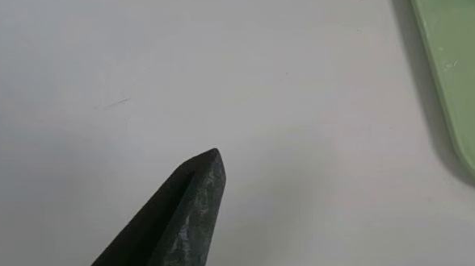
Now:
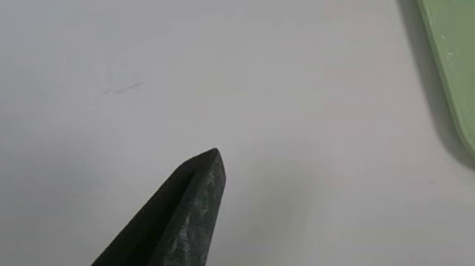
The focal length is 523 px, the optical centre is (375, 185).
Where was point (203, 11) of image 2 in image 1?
[194, 23]
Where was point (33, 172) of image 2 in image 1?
[21, 191]
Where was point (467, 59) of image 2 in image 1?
[465, 71]
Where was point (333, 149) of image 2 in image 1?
[326, 165]
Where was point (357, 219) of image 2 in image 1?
[351, 237]
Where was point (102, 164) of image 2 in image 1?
[91, 182]
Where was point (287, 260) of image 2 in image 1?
out of view
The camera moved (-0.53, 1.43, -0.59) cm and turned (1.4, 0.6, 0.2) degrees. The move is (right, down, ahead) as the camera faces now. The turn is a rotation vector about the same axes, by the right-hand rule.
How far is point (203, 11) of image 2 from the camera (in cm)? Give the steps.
Match in image 1: (194, 23)
Lens distortion: small
Without the rotation = (194, 23) rotated by (-1.4, -0.6, -0.2) degrees = (189, 37)
Disparity in y = 37 - 11 = 26 px
Pixels from centre = 37 - 185 = -148 px
Depth = (focal length × move down - pixels from centre × move ahead) / disparity = (523 × 1.43 - (-148) × (-0.59)) / 26 = (747.89 - 87.32) / 26 = 660.57 / 26 = 25.4 cm
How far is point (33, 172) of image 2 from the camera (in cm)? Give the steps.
Match in image 1: (21, 191)
Lens distortion: too large to triangulate
Depth by eye ≈ 23.2 cm
